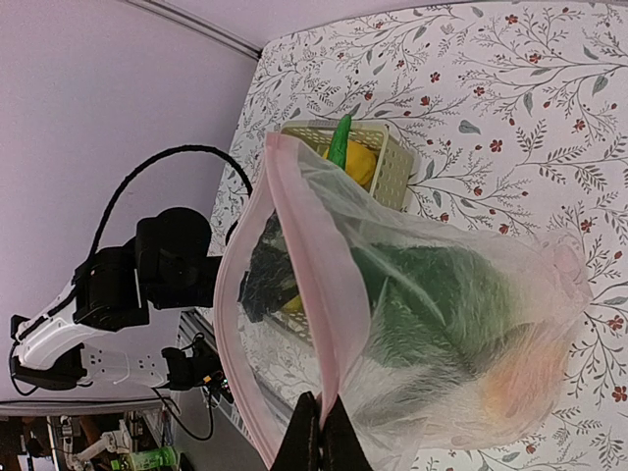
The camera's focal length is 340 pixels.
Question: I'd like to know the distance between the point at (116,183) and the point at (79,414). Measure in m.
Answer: 0.622 meters

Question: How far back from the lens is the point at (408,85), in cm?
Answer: 44.8 centimeters.

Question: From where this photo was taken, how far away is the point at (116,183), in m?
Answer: About 0.663 meters from the camera.

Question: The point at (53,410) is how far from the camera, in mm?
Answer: Roughly 591 millimeters.

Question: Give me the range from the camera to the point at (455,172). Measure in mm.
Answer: 386 millimeters from the camera.

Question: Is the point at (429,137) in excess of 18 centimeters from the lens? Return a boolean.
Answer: True

